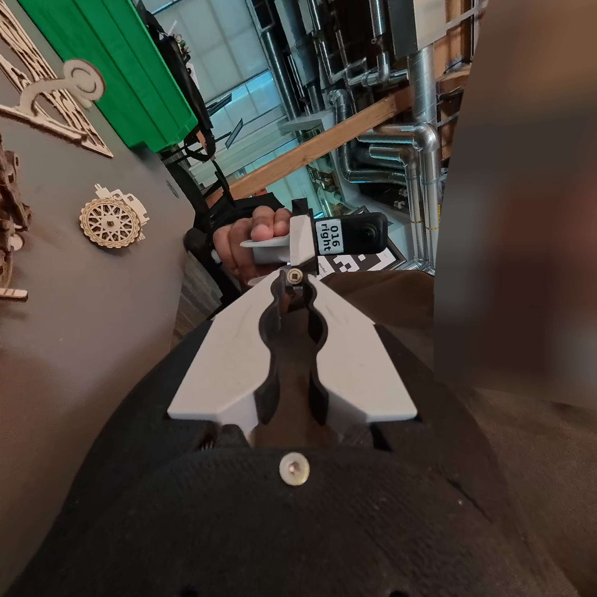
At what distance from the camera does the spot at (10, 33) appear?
21.1cm.
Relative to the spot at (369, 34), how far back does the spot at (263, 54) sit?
206.0cm.
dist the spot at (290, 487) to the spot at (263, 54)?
696.3cm.
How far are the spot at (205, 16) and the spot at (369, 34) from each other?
367.6cm.
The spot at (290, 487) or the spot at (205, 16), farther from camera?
The spot at (205, 16).
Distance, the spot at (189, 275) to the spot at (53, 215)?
17.4cm.
